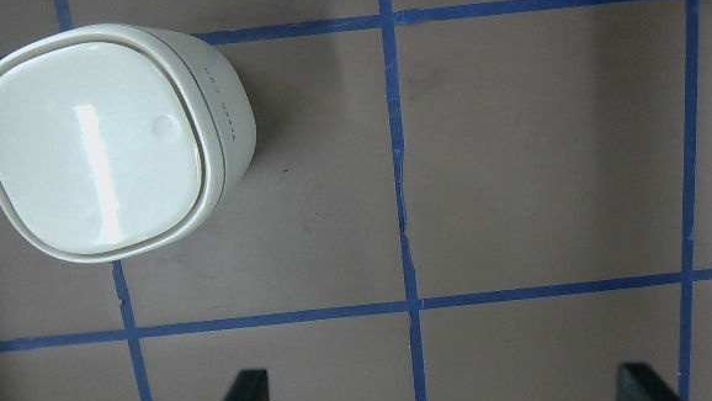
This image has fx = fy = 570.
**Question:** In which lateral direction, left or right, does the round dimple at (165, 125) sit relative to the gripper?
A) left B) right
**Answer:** A

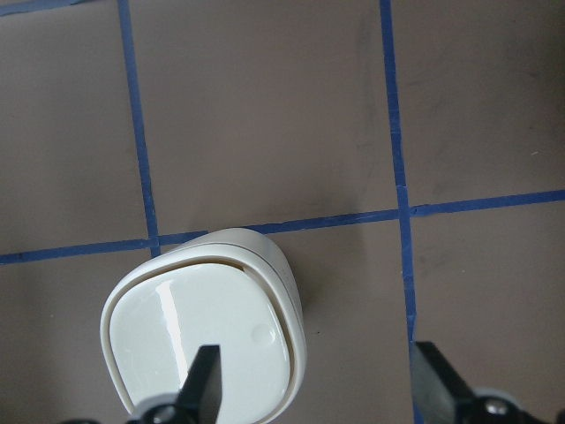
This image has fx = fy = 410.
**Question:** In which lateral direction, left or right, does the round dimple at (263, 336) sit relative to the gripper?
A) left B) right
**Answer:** A

